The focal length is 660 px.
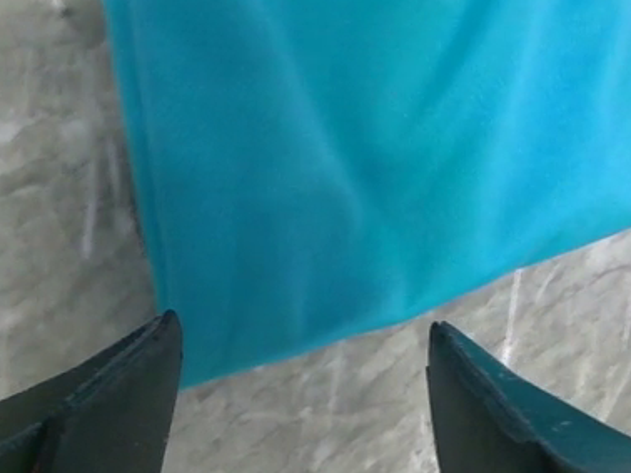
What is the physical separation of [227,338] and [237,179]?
4.4 cm

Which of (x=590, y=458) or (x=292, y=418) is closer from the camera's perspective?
(x=590, y=458)

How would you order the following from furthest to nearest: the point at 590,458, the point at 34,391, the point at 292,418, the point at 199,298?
the point at 292,418 → the point at 199,298 → the point at 34,391 → the point at 590,458

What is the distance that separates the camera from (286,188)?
0.178m

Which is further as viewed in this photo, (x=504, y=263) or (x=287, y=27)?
(x=504, y=263)

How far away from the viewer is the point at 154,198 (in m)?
0.166

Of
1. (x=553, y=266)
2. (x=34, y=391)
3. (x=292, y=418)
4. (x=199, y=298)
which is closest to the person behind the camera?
(x=34, y=391)

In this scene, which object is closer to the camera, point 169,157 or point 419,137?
point 169,157

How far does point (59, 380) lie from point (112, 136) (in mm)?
78

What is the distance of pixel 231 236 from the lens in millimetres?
175

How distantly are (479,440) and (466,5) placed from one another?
0.134 m

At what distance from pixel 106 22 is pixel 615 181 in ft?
0.591

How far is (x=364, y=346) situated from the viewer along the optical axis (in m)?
0.218

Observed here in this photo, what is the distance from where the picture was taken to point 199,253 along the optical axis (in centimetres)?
17.2

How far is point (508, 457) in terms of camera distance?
3.24 inches

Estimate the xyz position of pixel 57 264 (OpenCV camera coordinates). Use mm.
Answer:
(-65, 7, 164)

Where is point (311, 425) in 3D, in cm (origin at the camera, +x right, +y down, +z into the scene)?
(-0.1, 6.2, 21.4)

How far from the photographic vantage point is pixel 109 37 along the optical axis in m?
0.159

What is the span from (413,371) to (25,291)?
132 millimetres

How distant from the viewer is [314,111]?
17.9 cm

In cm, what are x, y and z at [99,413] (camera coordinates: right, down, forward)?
(-3.3, 2.7, 9.9)

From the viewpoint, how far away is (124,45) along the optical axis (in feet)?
0.511

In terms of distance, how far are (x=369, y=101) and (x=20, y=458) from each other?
0.135 meters
